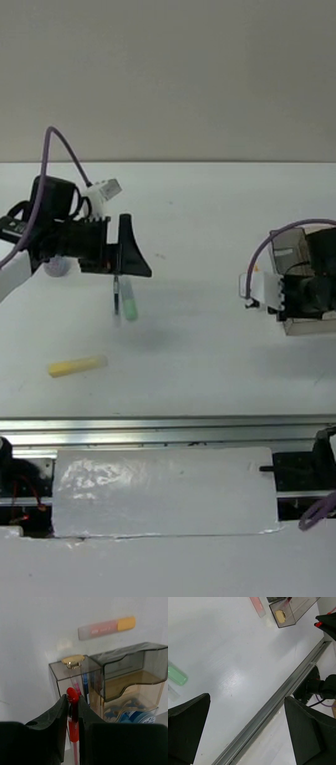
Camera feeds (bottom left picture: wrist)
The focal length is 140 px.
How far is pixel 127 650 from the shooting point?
0.281m

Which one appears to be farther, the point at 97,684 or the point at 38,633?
the point at 97,684

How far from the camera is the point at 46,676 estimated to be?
268mm

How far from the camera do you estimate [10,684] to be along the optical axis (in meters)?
0.247

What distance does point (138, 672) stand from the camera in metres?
0.356

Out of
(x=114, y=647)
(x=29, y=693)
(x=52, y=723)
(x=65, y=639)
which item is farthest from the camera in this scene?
(x=114, y=647)

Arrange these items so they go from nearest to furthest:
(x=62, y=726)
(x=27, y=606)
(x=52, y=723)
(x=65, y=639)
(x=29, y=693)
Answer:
(x=52, y=723) < (x=62, y=726) < (x=27, y=606) < (x=65, y=639) < (x=29, y=693)

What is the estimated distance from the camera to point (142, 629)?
0.308m

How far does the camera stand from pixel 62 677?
21.1cm

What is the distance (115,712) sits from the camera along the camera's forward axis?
14.07 inches

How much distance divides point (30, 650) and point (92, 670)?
0.359 feet

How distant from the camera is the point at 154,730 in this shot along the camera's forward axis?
34 mm

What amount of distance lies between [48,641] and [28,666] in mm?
56

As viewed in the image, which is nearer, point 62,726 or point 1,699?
point 62,726

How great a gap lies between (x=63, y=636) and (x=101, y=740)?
0.770 feet

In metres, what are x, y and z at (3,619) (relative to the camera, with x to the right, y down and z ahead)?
(-0.117, -0.089, 0.196)

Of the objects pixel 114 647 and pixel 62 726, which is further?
pixel 114 647

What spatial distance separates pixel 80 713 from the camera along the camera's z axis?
3.69 inches

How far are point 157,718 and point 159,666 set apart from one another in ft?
1.161

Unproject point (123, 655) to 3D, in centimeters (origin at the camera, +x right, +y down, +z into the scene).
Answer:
(7.2, -4.6, 25.7)

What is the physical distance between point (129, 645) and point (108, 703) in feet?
0.505

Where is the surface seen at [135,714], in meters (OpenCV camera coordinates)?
(0.131, 0.086, 0.363)

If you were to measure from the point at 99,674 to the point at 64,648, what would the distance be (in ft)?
0.260
